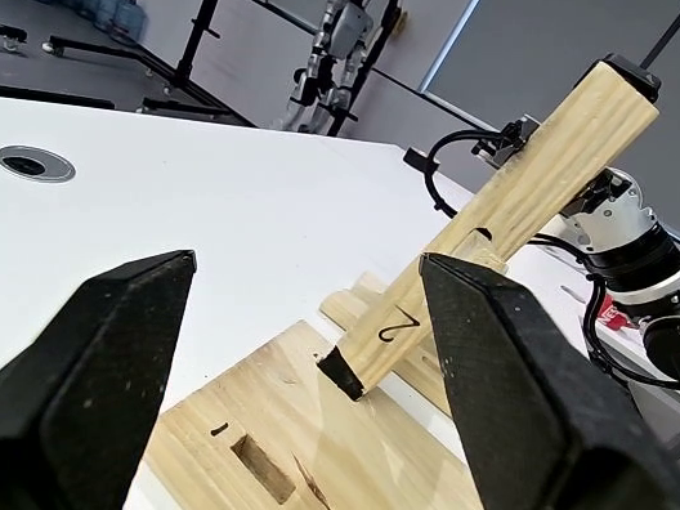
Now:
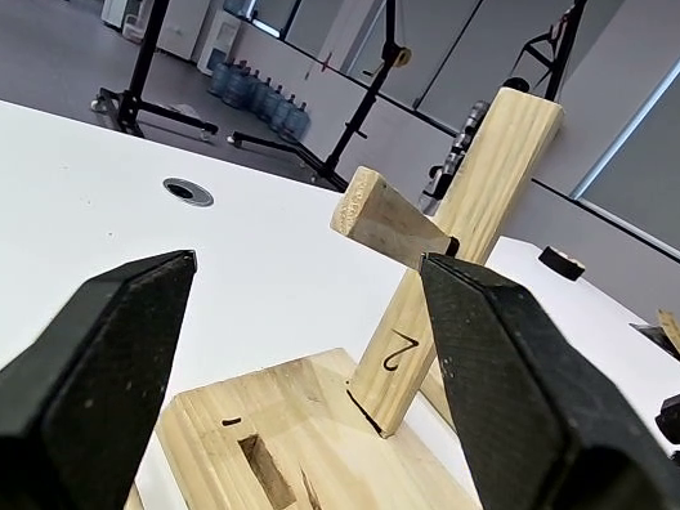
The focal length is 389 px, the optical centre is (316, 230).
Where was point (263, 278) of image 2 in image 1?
hidden
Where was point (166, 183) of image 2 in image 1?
[0, 157]
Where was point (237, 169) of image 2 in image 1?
[88, 113]
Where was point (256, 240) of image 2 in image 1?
[147, 210]
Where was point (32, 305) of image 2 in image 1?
out of view
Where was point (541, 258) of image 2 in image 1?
[406, 159]
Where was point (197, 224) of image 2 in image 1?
[67, 208]
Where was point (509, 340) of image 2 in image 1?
on the gripper
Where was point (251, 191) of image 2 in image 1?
[118, 143]
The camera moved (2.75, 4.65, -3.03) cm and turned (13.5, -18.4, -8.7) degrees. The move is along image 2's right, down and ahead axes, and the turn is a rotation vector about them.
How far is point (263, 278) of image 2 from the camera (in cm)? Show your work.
Same point in image 1: hidden, so can't triangulate
Depth by eye: about 36.6 cm
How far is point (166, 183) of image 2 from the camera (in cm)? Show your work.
Same point in image 1: (0, 157)
Lens distortion: small
Corrected for the turn = (0, 157) rotated by (-13.5, 18.4, 8.7) degrees = (179, 225)
Disparity in y = 225 - 183 = 42 px
Pixels from centre = 225 - 230 = -5 px
Depth = (focal length * move down - pixels from centre * move ahead) / disparity = (389 * 4.65 - (-5) * (-3.03)) / 42 = (1808.85 - 15.15) / 42 = 1793.7 / 42 = 42.7 cm
